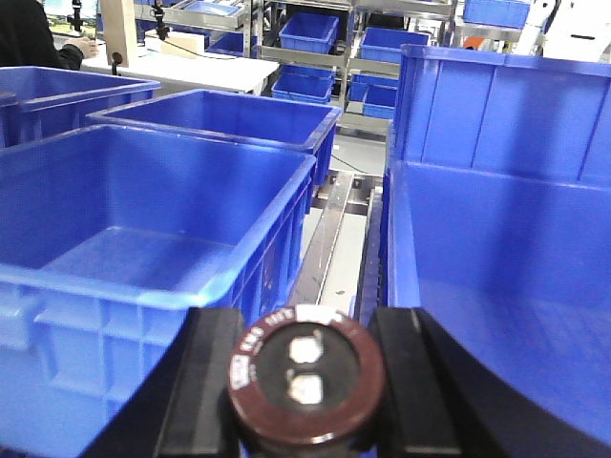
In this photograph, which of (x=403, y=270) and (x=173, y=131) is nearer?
(x=403, y=270)

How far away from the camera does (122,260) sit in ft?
2.078

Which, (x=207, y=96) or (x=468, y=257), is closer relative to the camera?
(x=468, y=257)

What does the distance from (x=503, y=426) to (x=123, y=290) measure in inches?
9.70

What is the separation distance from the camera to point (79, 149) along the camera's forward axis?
24.66 inches

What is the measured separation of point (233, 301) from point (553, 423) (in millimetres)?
275

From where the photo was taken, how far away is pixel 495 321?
59.1 cm

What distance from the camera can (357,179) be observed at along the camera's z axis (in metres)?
1.156

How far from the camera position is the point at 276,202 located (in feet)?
1.494

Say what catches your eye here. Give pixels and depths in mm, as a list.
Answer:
- metal track (334, 230): 785 mm

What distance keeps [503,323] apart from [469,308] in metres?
0.044

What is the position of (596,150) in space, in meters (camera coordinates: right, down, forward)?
(0.357, -0.078, 0.588)

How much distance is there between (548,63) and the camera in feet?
1.849

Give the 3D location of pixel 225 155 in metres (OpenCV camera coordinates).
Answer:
(-0.112, -0.082, 0.663)

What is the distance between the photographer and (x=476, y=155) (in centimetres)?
61.4

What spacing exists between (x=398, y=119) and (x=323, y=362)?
62.0cm

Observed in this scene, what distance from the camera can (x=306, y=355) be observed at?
0.091m

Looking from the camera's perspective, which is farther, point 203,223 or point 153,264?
point 203,223
